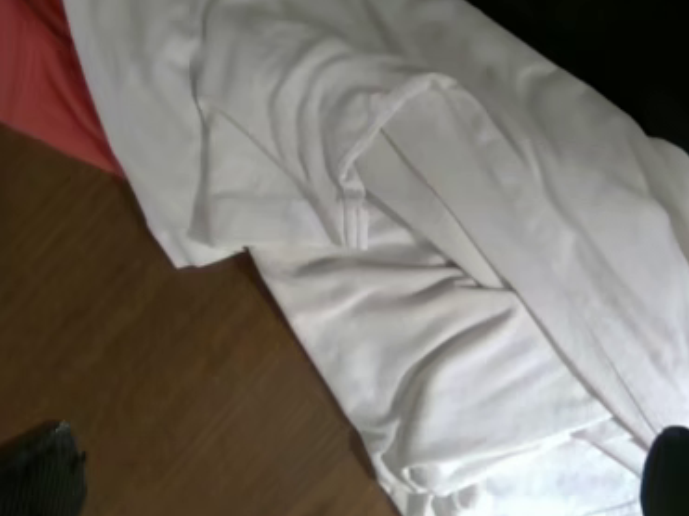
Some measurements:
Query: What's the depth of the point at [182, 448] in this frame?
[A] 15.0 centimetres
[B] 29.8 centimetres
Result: B
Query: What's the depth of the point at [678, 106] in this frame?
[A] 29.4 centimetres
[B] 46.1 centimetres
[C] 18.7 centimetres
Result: A
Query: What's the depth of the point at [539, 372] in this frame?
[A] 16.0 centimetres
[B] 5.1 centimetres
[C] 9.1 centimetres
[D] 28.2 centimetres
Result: D
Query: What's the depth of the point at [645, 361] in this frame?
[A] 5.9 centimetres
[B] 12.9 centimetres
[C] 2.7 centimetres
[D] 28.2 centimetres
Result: D
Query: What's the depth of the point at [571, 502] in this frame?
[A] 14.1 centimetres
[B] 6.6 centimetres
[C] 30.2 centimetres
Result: C
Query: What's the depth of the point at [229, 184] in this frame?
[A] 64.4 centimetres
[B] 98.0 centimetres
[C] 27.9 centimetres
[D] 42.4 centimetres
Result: C
